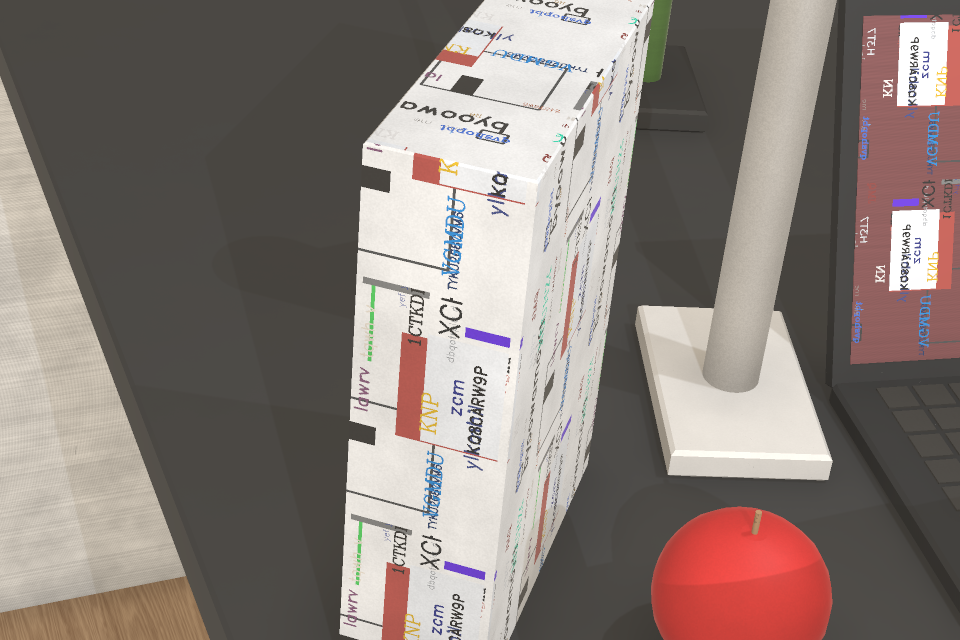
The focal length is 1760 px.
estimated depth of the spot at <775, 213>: 78.6 cm.
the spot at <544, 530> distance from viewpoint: 73.1 cm.
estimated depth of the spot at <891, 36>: 82.9 cm.
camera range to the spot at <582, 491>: 79.3 cm.
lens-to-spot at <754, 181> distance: 78.0 cm.
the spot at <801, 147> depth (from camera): 77.1 cm.
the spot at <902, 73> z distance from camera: 83.4 cm.
